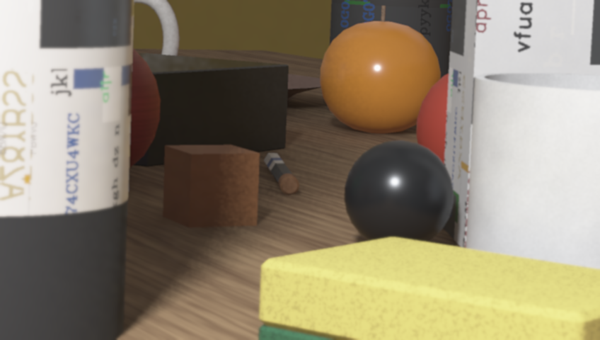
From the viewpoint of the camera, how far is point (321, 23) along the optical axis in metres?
5.183

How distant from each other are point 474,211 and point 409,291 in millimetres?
110

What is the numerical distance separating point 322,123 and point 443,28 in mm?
123

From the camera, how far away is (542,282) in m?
0.507

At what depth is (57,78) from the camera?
49.5cm

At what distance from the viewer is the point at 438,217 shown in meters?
0.697

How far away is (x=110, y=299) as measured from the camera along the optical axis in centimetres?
52.3

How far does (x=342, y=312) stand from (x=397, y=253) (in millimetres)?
45

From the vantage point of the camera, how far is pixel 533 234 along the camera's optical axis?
0.576 metres

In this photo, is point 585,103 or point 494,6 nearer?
point 585,103

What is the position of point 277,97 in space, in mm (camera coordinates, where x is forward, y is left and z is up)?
(1042, 13, 42)

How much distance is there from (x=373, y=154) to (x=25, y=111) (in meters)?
0.233

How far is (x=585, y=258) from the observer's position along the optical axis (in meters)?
0.570

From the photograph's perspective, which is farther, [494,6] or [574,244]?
[494,6]

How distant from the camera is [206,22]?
542.4cm

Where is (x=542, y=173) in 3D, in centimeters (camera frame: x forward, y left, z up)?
(57.2, -7.6, -0.1)

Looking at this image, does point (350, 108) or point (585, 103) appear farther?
point (350, 108)

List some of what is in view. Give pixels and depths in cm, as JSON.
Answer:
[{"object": "ball", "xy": [398, 192], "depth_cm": 68.9}]
